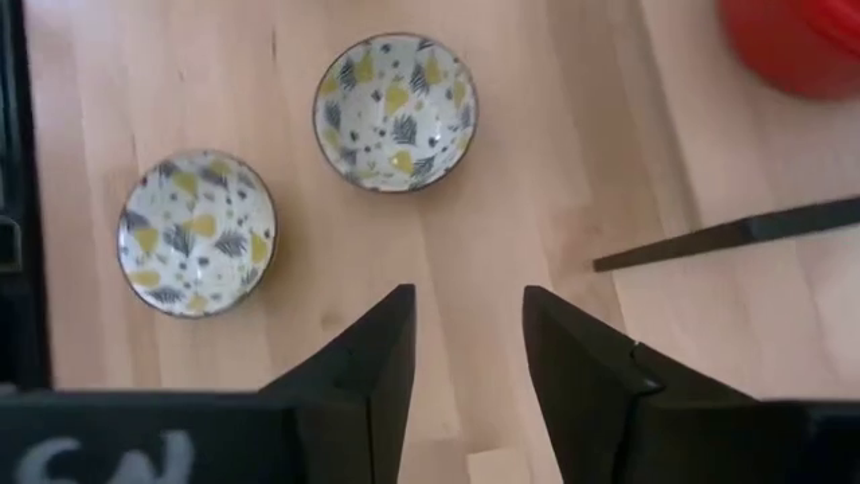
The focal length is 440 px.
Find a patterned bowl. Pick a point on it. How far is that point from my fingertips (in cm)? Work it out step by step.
Where the fingertips would meet: pixel (468, 318), depth: about 10.9 cm
Patterned bowl: pixel (395, 106), depth: about 36.8 cm
Ahead = object depth - fingertip depth = 36.8 - 10.9 = 25.9 cm
Right of the fingertips: about -3.6 cm
Down from the fingertips: about -13.4 cm
Distance = sqrt(ahead^2 + right^2 + down^2) = sqrt(25.9^2 + (-3.6)^2 + (-13.4)^2) = 29.4 cm
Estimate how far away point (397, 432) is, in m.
0.081
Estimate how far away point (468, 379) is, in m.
0.354
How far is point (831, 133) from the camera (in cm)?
20.0
